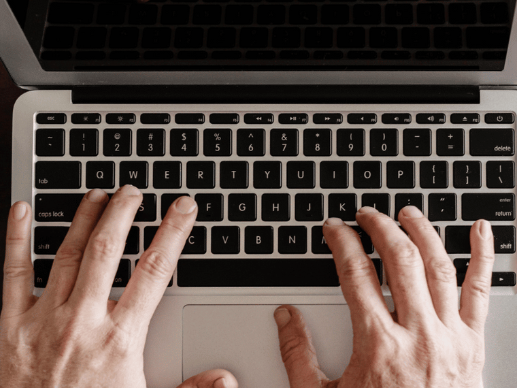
Along whichever side is longest, how long is the laptop hinge?
23.3 cm.

how big is the laptop keyboard lengthwise
27.1 cm.

Find the depth of the laptop hinge.
38.6 cm.

Depth reading at the laptop keyboard?
38.1 cm.

